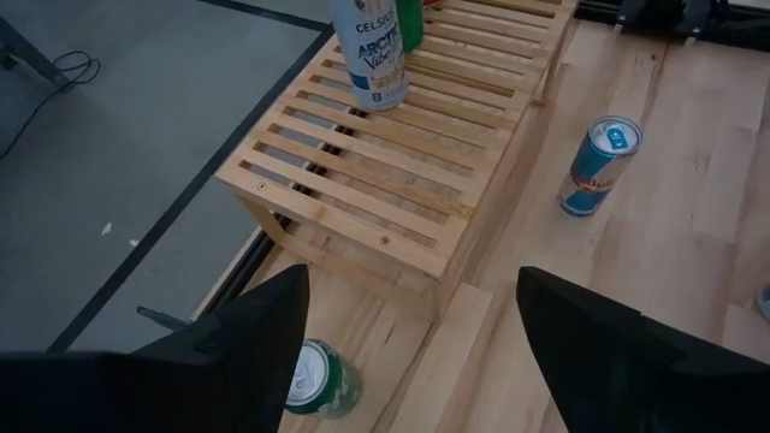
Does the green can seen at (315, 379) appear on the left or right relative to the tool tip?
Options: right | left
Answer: left
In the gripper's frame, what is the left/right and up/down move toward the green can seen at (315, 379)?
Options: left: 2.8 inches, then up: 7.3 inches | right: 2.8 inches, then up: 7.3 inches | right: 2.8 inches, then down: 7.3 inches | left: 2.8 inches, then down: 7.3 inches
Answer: left: 2.8 inches, then down: 7.3 inches
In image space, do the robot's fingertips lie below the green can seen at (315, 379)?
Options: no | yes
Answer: no
